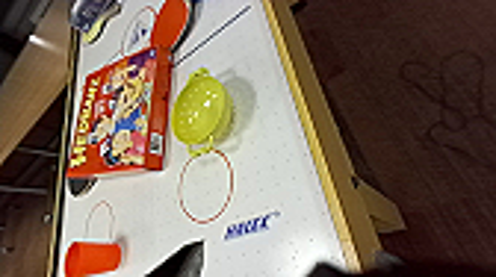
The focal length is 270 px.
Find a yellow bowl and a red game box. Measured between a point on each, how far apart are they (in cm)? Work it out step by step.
Yellow bowl: at (202, 110), depth: about 46.8 cm
Red game box: at (116, 145), depth: about 54.5 cm
Offset across the image: about 19.9 cm
Depth offset = 54.5 - 46.8 = 7.7 cm
Distance = sqrt(offset across the image^2 + depth offset^2) = sqrt(19.9^2 + 7.7^2) = 21.3 cm
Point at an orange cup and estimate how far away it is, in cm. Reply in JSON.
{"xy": [93, 257], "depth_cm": 48.9}
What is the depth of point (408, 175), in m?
0.913
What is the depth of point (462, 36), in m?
0.898
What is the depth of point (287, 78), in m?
0.377
